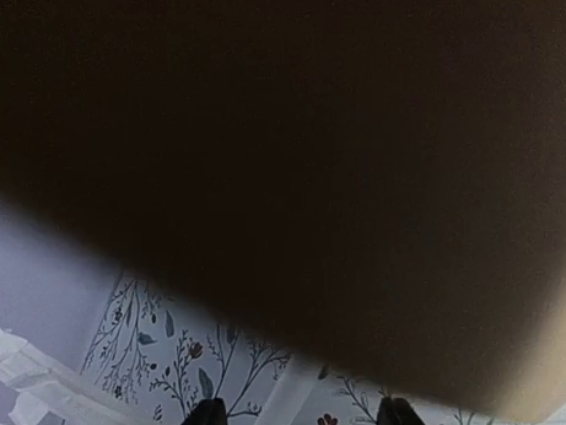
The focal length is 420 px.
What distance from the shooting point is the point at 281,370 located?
30.9 cm

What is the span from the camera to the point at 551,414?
0.189 m

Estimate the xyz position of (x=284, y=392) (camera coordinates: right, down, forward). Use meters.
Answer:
(0.000, 0.136, 0.298)

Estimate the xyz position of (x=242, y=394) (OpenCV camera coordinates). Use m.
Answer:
(-0.034, 0.148, 0.319)

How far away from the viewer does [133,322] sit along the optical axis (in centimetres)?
43.8

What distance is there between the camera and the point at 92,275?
0.490 meters

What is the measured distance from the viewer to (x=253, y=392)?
314 millimetres

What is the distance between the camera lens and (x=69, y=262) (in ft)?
1.522

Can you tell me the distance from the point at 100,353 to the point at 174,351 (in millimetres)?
139

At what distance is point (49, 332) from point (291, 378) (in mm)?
335

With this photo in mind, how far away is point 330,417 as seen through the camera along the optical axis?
0.269 meters

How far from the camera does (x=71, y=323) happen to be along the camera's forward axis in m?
0.474

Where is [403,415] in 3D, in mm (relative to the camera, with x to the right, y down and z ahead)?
(25, 43, 79)

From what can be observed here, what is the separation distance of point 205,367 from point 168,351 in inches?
2.15

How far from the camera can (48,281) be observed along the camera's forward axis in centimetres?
44.6
